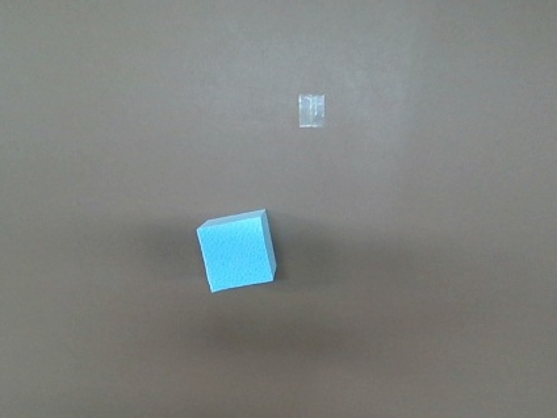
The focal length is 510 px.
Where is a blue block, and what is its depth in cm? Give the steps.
Pixel: (238, 251)
Opposite edges: (230, 216), (244, 286)
Apparent size = √((244 - 230)² + (286 - 216)²) = 71 px
Real size ≈ 6.4 cm
Depth = focal length × real size / apparent size = 510 × 6.4 / 71 = 46.0 cm
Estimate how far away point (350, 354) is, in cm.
53.8
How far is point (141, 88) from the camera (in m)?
0.483
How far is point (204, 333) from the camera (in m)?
0.540
